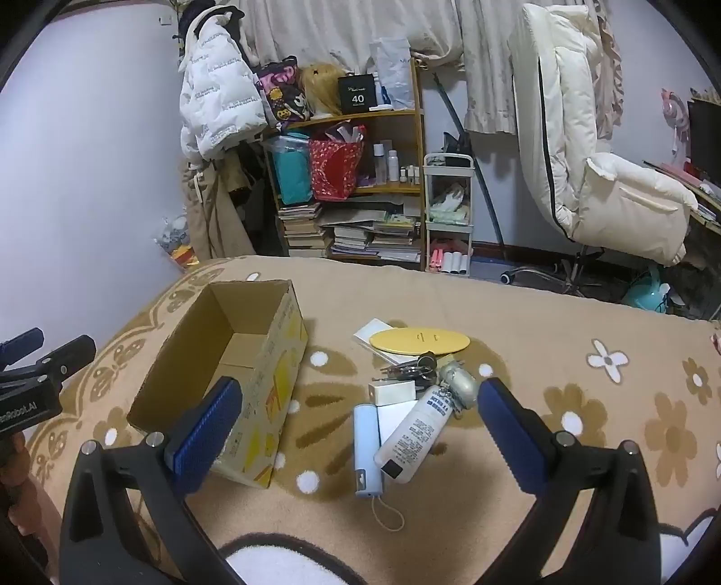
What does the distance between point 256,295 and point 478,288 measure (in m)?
0.398

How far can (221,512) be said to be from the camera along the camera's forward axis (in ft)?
0.716

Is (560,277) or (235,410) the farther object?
(560,277)

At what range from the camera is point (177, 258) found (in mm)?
1186

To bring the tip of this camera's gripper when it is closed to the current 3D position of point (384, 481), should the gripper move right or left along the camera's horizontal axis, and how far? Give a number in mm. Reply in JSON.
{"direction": "right", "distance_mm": 26}

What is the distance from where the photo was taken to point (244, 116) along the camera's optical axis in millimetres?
752

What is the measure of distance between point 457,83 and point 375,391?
51.11 inches

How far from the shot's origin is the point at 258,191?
4.253 ft

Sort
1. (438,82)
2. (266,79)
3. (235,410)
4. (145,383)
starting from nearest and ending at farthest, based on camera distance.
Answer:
(235,410) → (145,383) → (266,79) → (438,82)

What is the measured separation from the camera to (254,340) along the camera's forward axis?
0.429 meters

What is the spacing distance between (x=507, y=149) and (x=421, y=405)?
1.251m

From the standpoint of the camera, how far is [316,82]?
885mm

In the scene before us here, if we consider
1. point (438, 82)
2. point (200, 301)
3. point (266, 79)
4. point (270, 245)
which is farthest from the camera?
point (270, 245)

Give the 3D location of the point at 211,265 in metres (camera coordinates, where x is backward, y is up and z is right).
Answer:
(-0.722, 0.098, -0.428)

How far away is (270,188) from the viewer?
1.274 metres

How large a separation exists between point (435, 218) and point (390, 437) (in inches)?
38.25

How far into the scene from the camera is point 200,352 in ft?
1.166

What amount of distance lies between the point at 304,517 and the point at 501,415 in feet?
0.852

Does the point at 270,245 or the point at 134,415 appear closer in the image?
the point at 134,415

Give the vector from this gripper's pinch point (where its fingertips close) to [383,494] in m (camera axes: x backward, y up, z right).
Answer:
(-0.109, -0.168, 0.024)

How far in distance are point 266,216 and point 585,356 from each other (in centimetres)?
143.7

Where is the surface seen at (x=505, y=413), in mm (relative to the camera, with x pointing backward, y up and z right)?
(-77, -38, 48)

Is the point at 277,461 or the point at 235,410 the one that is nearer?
the point at 235,410

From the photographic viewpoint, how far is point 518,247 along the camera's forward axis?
4.140ft

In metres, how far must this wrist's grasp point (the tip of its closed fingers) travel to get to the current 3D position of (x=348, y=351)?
0.281

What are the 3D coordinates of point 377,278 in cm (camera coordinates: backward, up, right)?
(-55.6, 4.3, 3.7)

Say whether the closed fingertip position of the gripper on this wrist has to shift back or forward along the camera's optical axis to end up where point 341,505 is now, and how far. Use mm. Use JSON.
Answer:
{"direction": "forward", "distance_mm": 103}
